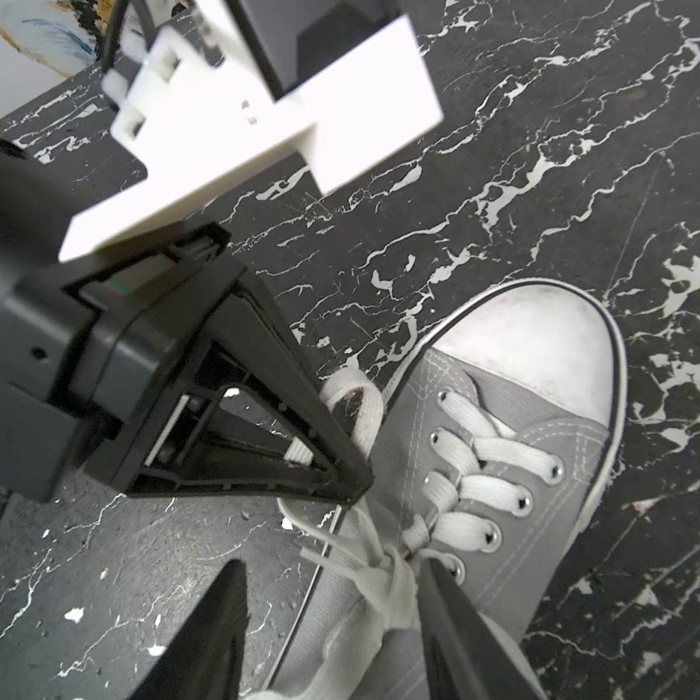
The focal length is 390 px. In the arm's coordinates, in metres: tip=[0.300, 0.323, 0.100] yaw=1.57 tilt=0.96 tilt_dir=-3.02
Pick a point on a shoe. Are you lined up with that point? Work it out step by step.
Shoe: at (492, 445)
Spot straight below the gripper: (367, 580)
Offset right in the image ≈ 0.045 m
Offset up in the image ≈ 0.040 m
Image right, in the arm's axes = (cos(yaw), sin(yaw)) = (cos(1.57), sin(1.57)) = (0.001, 1.000)
Image up, in the arm's axes = (-sin(yaw), cos(yaw)) = (-1.000, 0.001)
Move = offset right × image right + offset up × image up = 0.045 × (0.001, 1.000) + 0.040 × (-1.000, 0.001) = (-0.040, 0.045) m
Target = tip + move = (0.300, 0.323) + (-0.040, 0.045) = (0.260, 0.368) m
Distance to move = √((-0.040)² + 0.045²) = 0.060 m
Lined up (within 0.02 m)? 0.060 ≥ 0.02, so no
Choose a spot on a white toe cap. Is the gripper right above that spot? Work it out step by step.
White toe cap: at (535, 333)
Spot straight below the gripper: (367, 580)
Offset right in the image ≈ 0.069 m
Offset up in the image ≈ 0.082 m
Image right, in the arm's axes = (cos(yaw), sin(yaw)) = (cos(1.57), sin(1.57)) = (0.001, 1.000)
Image up, in the arm's axes = (-sin(yaw), cos(yaw)) = (-1.000, 0.001)
Move = offset right × image right + offset up × image up = 0.069 × (0.001, 1.000) + 0.082 × (-1.000, 0.001) = (-0.082, 0.069) m
Target = tip + move = (0.300, 0.323) + (-0.082, 0.069) = (0.218, 0.392) m
Distance to move = √((-0.082)² + 0.069²) = 0.107 m
Lined up (within 0.02 m)? 0.107 ≥ 0.02, so no
